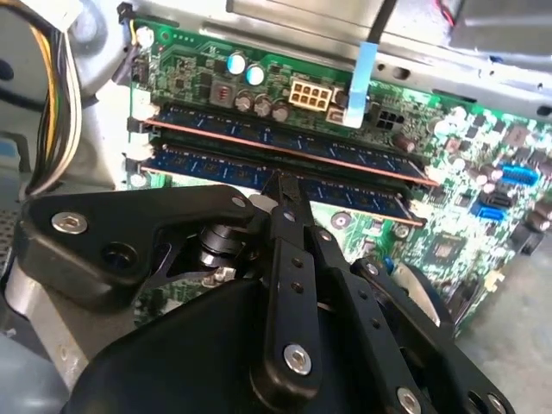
**Question:** Which lies at a shorter distance from the camera: the spot at pixel (454, 178) or the spot at pixel (357, 388)?
**Answer:** the spot at pixel (357, 388)

**Question:** Is the spot at pixel (298, 119) at less than 200 millimetres from the camera? Yes or no?
**Answer:** yes

**Question:** Find the difference in distance from the camera, the spot at pixel (461, 297) versus the spot at pixel (276, 316).
**Answer:** around 158 millimetres

